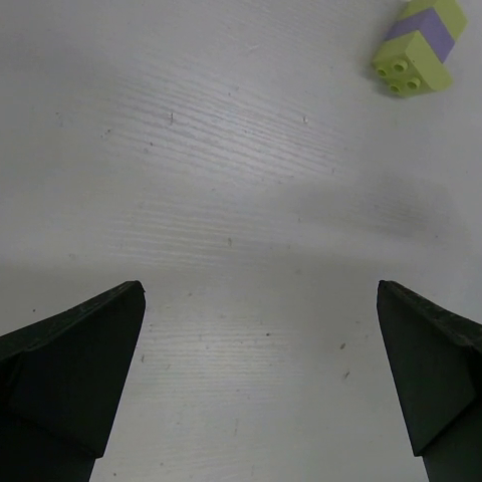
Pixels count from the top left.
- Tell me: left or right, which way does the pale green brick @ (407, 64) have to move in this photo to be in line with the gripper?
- left
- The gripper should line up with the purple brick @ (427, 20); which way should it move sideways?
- right
